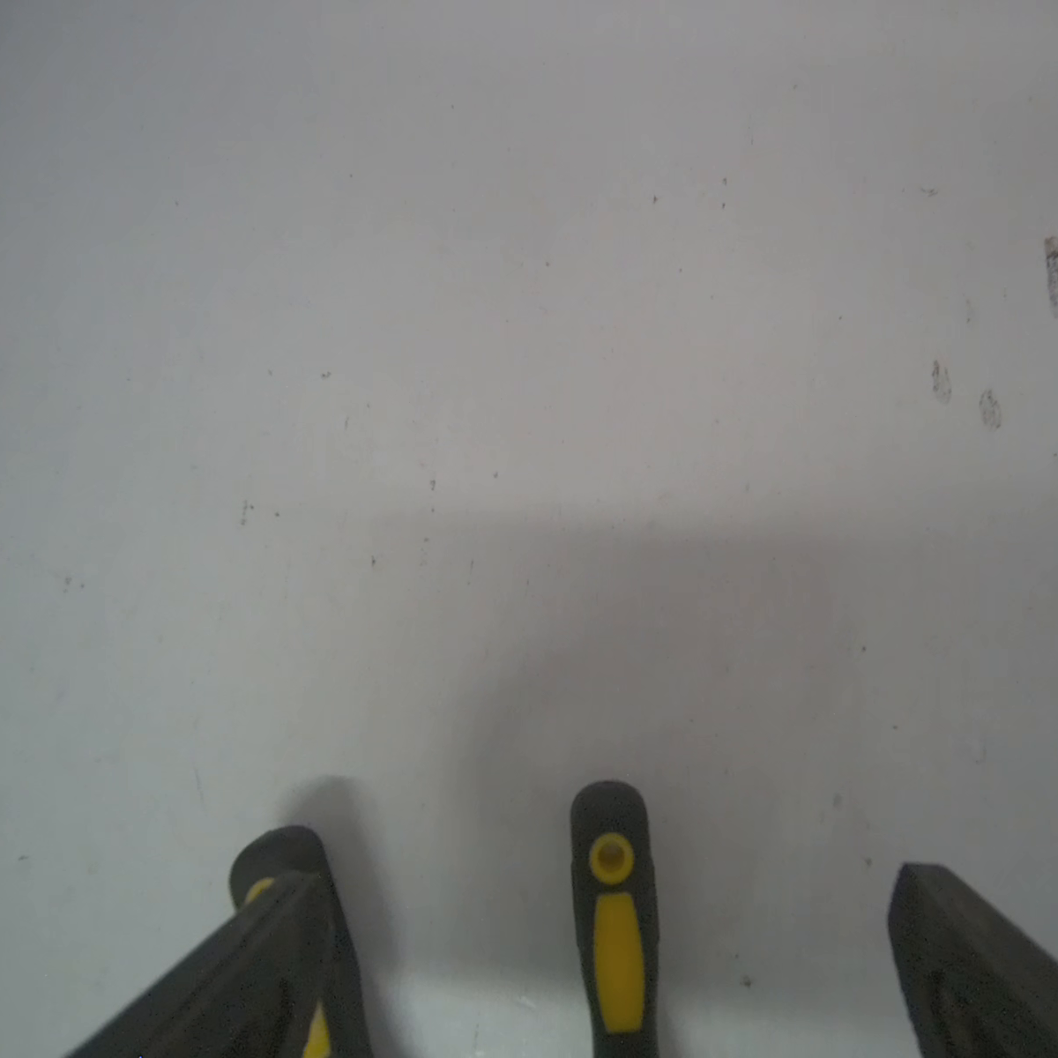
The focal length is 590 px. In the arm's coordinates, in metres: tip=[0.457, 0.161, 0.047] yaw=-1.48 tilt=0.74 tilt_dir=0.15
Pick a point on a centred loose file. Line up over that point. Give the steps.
Centred loose file: at (614, 923)
Going straight down, the gripper lands at: (588, 865)
Gap right in the image ≈ 0.005 m
Gap up in the image ≈ -0.009 m
Image right, in the arm's axes = (cos(yaw), sin(yaw)) = (cos(-1.48), sin(-1.48)) = (0.091, -0.996)
Image up, in the arm's axes = (-sin(yaw), cos(yaw)) = (0.996, 0.091)
Move = gap right * image right + gap up * image up = 0.005 * (0.091, -0.996) + (-0.009) * (0.996, 0.091) = (-0.009, -0.006) m
Goal = tip + move = (0.457, 0.161) + (-0.009, -0.006) = (0.448, 0.155) m
Length of the move = sqrt((-0.009)^2 + (-0.006)^2) = 0.011 m
Lined up already (within 0.02 m)? 0.011 < 0.02, so yes
